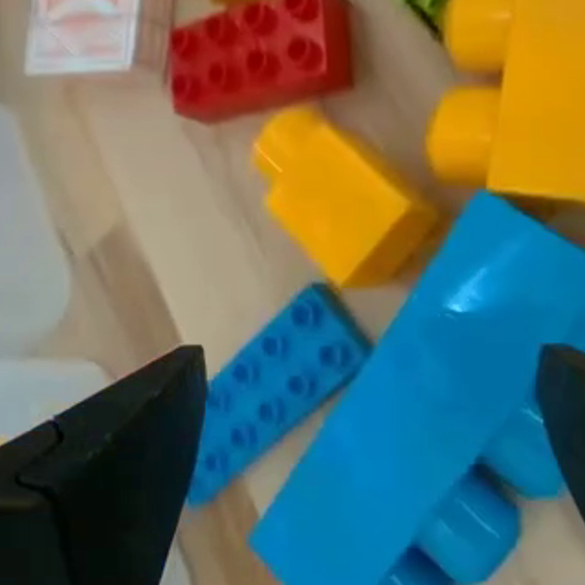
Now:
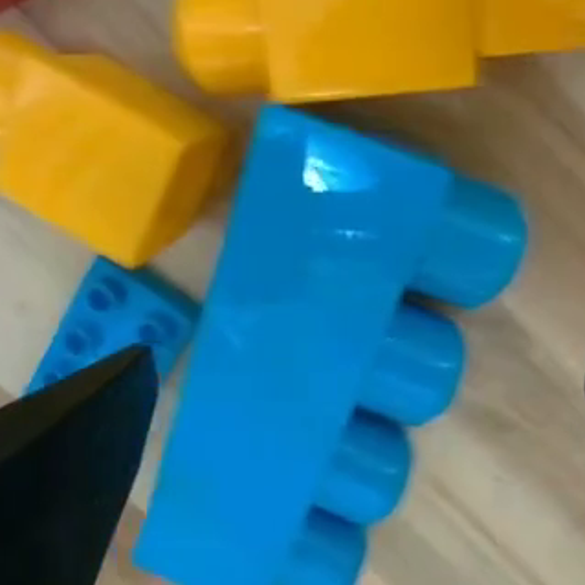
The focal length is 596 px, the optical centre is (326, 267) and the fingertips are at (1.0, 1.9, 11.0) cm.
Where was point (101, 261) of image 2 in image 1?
[311, 288]
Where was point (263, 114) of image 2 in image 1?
[471, 201]
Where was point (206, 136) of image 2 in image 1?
[423, 210]
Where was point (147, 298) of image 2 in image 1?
[335, 326]
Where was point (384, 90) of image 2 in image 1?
[574, 195]
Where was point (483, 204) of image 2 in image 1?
out of view
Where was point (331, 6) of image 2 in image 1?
[552, 126]
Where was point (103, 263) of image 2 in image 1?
[312, 290]
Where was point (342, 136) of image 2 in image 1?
[531, 224]
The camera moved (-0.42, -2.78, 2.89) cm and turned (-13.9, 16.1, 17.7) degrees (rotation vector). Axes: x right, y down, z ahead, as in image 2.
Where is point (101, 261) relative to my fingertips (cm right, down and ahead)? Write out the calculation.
In image 1: (311, 288)
Lens distortion: small
Corrected for the turn = (311, 288) rotated by (13.9, -16.1, -17.7) degrees = (122, 172)
Disparity in y = 172 - 261 = -89 px
Pixels from centre = 172 - 267 = -95 px
Depth = (focal length * move down - pixels from centre * move ahead) / disparity = (596 * (-2.78) - (-95) * 2.89) / (-89) = (-1656.88 - (-274.55)) / (-89) = -1382.33 / (-89) = 15.5 cm
Right of the camera = (x - centre x) * depth / focal length = (101 - 326) * 15.5 / 596 = -5.9 cm
Down from the camera = (y - centre y) * depth / focal length = (261 - 267) * 15.5 / 596 = -0.2 cm
Offset = (right, down, depth) - fingertips = (-5.9, -0.2, 15.5) - (1.0, 1.9, 11.0) = (-6.9, -2.1, 4.5) cm
Between the fingers? no
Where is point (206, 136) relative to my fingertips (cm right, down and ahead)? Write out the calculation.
In image 1: (423, 210)
Lens distortion: small
Corrected for the turn = (423, 210) rotated by (13.9, -16.1, -17.7) degrees = (210, 57)
Disparity in y = 57 - 136 = -79 px
Pixels from centre = 57 - 267 = -210 px
Depth = (focal length * move down - pixels from centre * move ahead) / disparity = (596 * (-2.78) - (-210) * 2.89) / (-79) = (-1656.88 - (-606.9)) / (-79) = -1049.98 / (-79) = 13.3 cm
Right of the camera = (x - centre x) * depth / focal length = (206 - 326) * 13.3 / 596 = -2.7 cm
Down from the camera = (y - centre y) * depth / focal length = (136 - 267) * 13.3 / 596 = -2.9 cm
Offset = (right, down, depth) - fingertips = (-2.7, -2.9, 13.3) - (1.0, 1.9, 11.0) = (-3.7, -4.8, 2.3) cm
Between the fingers? no
